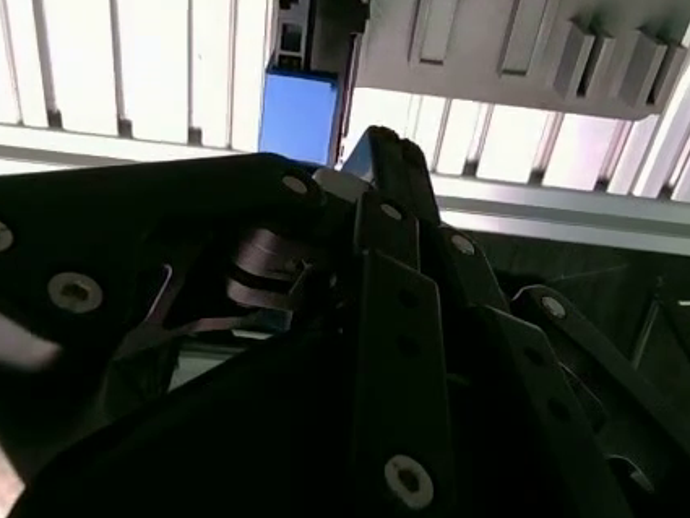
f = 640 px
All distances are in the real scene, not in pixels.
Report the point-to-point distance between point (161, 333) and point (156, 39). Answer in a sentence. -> Point (161, 333) and point (156, 39) are 27.1 cm apart.
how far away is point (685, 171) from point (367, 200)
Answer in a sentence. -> Measured point to point, point (367, 200) and point (685, 171) are 31.6 cm apart.
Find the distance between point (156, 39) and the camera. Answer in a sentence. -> Point (156, 39) is at a depth of 32.8 cm.
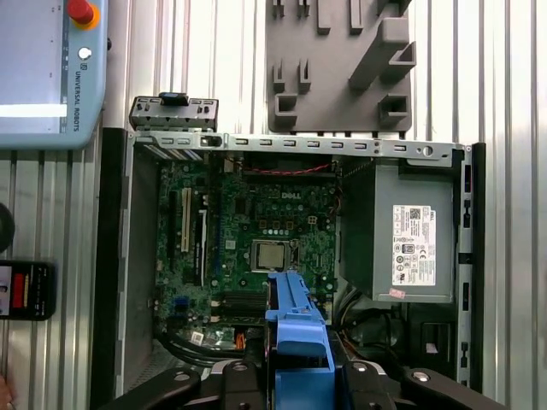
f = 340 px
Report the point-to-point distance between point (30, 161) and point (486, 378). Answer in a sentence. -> Point (30, 161) and point (486, 378) are 72.5 cm apart.
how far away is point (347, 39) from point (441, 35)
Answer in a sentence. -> Measured point to point, point (441, 35) and point (347, 39) are 14.7 cm apart.
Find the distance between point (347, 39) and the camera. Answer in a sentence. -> Point (347, 39) is at a depth of 48.2 cm.
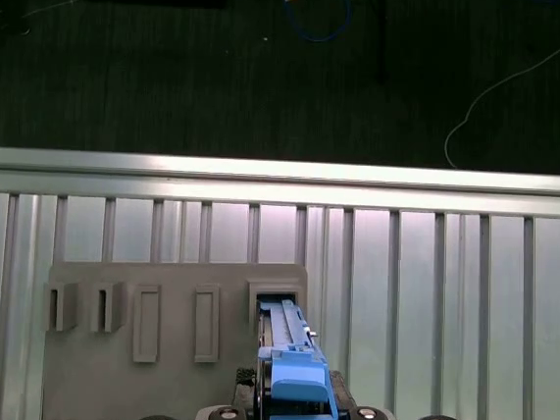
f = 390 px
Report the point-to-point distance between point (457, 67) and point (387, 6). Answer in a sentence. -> Point (457, 67) and point (387, 6) are 28.8 cm apart.
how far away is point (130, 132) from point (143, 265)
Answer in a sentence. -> Measured point to point, point (143, 265) and point (130, 132) are 92.8 cm apart.
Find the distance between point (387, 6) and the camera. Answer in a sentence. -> Point (387, 6) is at a depth of 122.1 cm.
